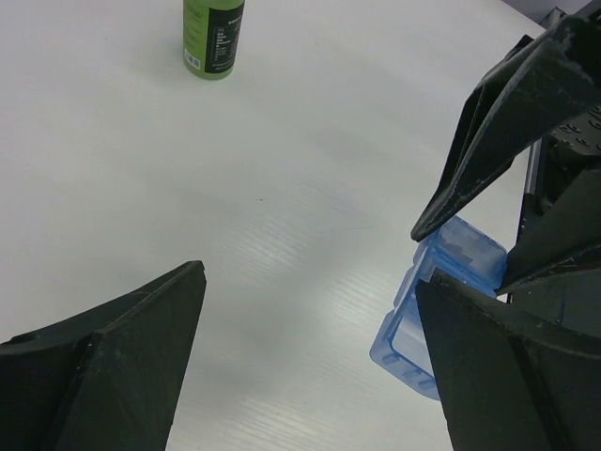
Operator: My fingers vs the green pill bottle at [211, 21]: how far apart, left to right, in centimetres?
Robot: 8.0 cm to the left
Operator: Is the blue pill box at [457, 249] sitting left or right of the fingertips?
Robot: Right
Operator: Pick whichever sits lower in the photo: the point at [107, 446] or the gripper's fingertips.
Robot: The point at [107, 446]
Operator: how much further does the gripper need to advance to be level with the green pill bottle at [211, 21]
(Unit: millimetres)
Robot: 237 mm
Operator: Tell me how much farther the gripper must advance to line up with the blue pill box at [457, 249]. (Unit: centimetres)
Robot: 2.3 cm
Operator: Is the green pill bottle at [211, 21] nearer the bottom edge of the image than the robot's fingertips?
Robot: No
